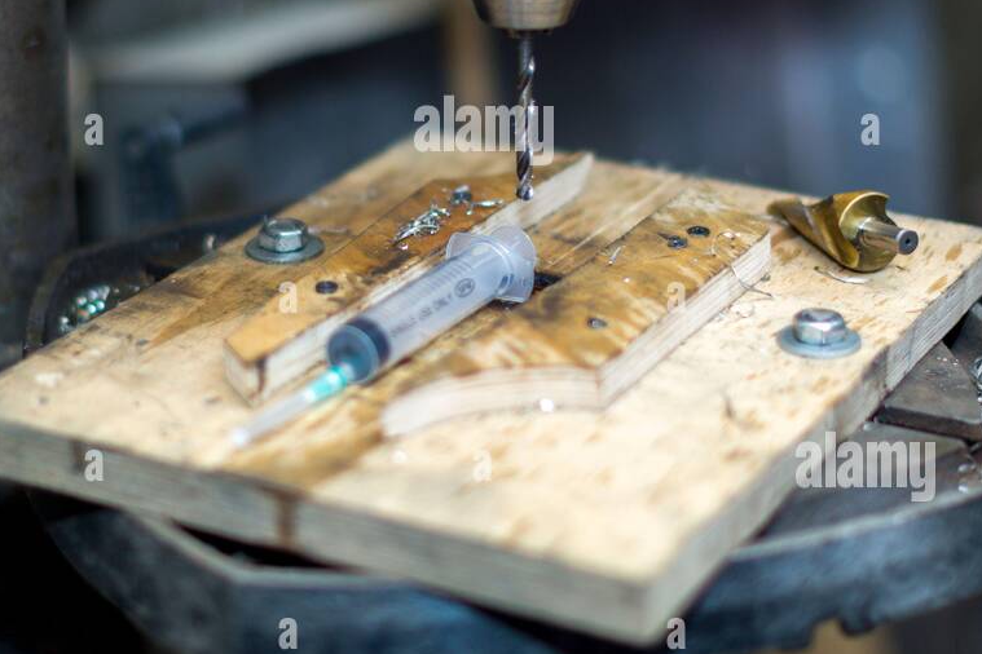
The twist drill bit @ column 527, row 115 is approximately 0.7 centimeters in width.
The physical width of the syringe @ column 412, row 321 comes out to 2.1 centimeters.
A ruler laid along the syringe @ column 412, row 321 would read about 13.2 centimeters.
